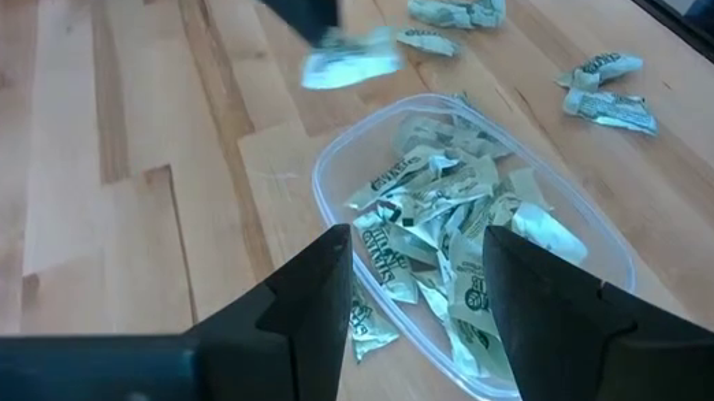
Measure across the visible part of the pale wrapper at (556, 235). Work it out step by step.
Actual span ~ 3.6 cm
Edges: (516, 214), (587, 252)
Span in pixels = sqrt((587 - 516)**2 + (252 - 214)**2) = 81 px
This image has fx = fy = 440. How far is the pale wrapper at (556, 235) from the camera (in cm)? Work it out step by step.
Distance from the camera = focal length * actual span / span in pixels = 440 * 3.6 / 81 = 19.6 cm
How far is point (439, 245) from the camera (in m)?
0.21
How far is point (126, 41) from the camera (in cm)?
35.3
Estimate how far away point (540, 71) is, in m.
0.31
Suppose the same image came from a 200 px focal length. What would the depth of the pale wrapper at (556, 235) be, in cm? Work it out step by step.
Distance from the camera = focal length * actual span / span in pixels = 200 * 3.6 / 81 = 8.9 cm
